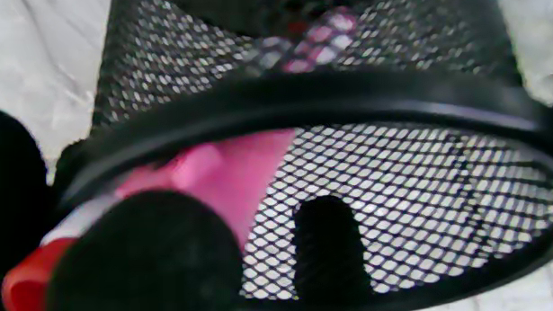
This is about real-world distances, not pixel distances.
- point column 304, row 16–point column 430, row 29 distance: 0.020m
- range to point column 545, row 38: 0.182m
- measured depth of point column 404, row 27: 0.081m
